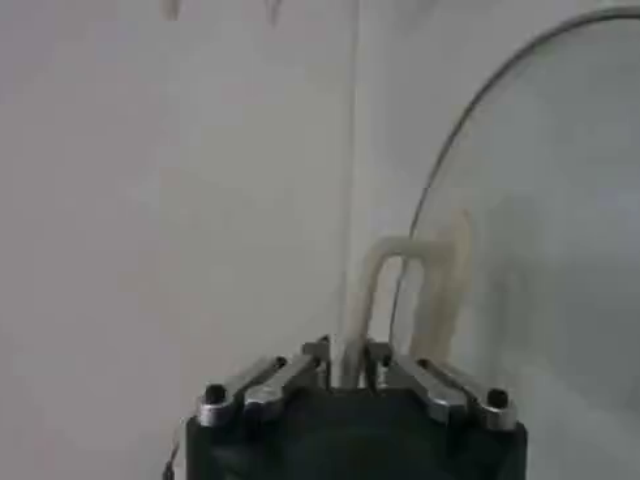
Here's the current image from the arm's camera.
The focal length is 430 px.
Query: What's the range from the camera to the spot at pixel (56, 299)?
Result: about 56.7cm
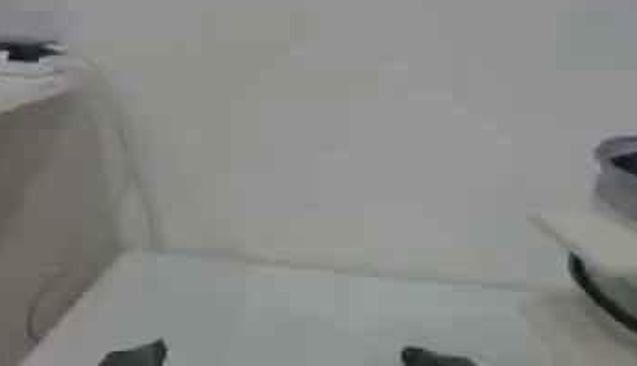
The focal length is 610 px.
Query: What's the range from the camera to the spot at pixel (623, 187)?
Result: about 34.3cm
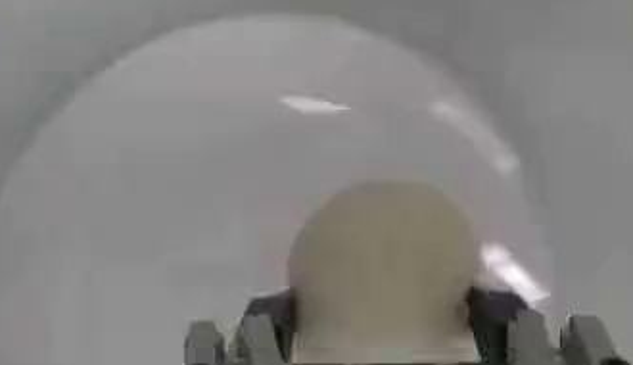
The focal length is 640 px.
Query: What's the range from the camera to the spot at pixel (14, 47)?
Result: about 33.8cm
